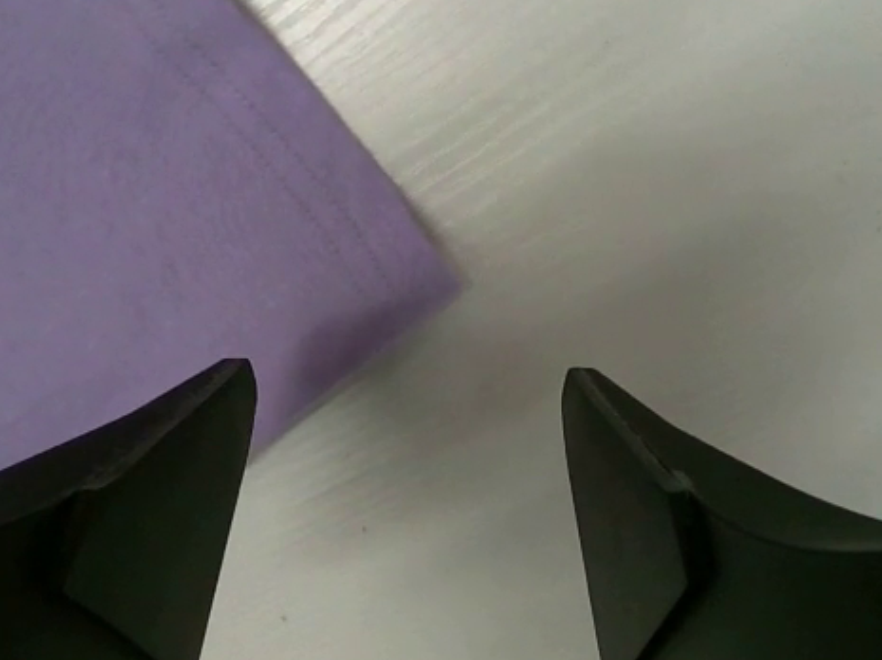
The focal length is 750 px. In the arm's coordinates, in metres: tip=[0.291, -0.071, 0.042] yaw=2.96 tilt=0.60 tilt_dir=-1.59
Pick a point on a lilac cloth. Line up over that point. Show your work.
Lilac cloth: at (97, 194)
Going straight down, the gripper lands at: (426, 334)
Offset right in the picture ≈ -0.079 m
Offset up in the picture ≈ 0.032 m
Picture right, in the arm's axes = (cos(yaw), sin(yaw)) = (cos(2.96), sin(2.96)) = (-0.984, 0.181)
Picture up, in the arm's axes = (-sin(yaw), cos(yaw)) = (-0.181, -0.984)
Move = offset right × picture right + offset up × picture up = -0.079 × (-0.984, 0.181) + 0.032 × (-0.181, -0.984) = (0.072, -0.046) m
Goal = tip + move = (0.291, -0.071) + (0.072, -0.046) = (0.363, -0.117) m
Length of the move = √(0.072² + (-0.046)²) = 0.085 m
Lined up already (within 0.02 m)? 0.085 ≥ 0.02, so no
